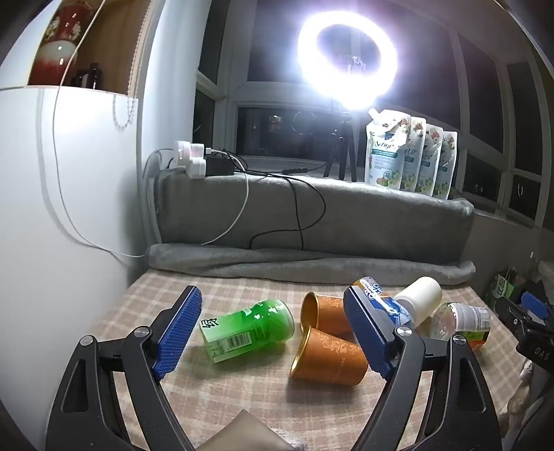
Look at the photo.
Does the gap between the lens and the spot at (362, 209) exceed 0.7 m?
no
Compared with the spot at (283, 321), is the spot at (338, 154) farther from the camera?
yes
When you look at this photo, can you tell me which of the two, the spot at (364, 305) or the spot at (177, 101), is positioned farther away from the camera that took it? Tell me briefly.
Probably the spot at (177, 101).
